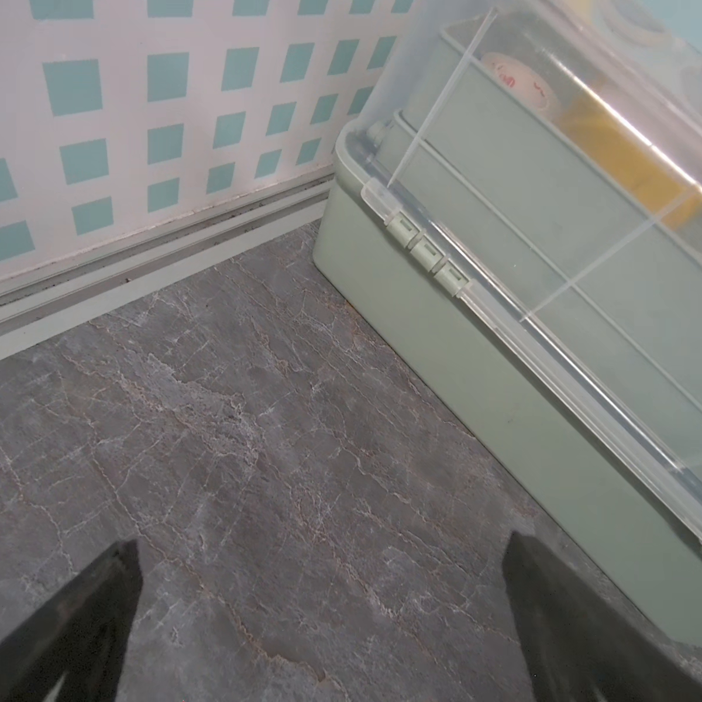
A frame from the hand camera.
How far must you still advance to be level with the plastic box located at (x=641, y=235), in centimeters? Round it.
In the gripper's forward direction, the gap from the tips to the plastic box located at (x=641, y=235) measures 11 cm.
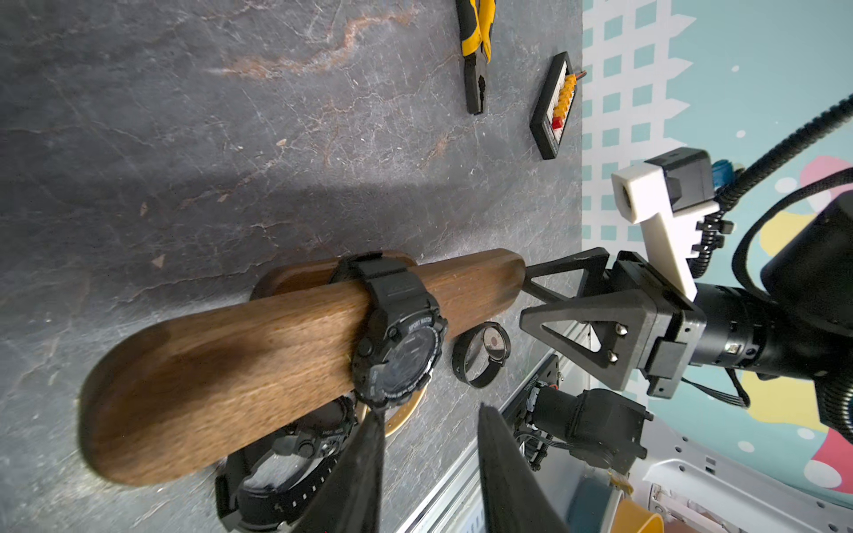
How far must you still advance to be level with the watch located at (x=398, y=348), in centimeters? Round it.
In the gripper's forward direction, the gap from the tips to the watch located at (x=398, y=348) measures 4 cm.
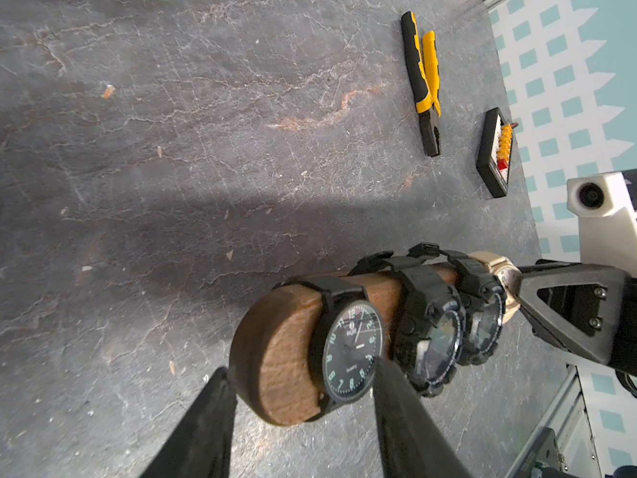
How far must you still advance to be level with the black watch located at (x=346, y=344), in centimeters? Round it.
In the gripper's forward direction, the gap from the tips to the black watch located at (x=346, y=344) measures 3 cm.
